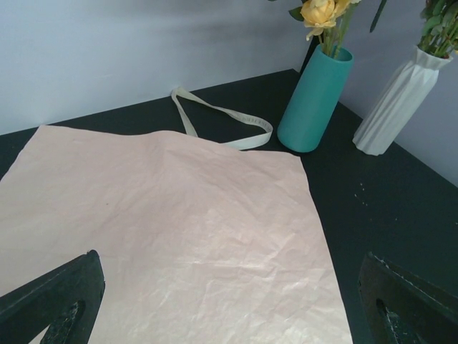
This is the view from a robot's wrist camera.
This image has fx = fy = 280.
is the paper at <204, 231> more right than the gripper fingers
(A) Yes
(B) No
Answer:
B
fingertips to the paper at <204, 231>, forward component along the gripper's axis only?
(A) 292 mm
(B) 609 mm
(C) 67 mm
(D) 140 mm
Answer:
A
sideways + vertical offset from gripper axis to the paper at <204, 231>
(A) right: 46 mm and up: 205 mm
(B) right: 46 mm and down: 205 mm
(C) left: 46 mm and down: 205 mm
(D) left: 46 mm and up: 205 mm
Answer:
C
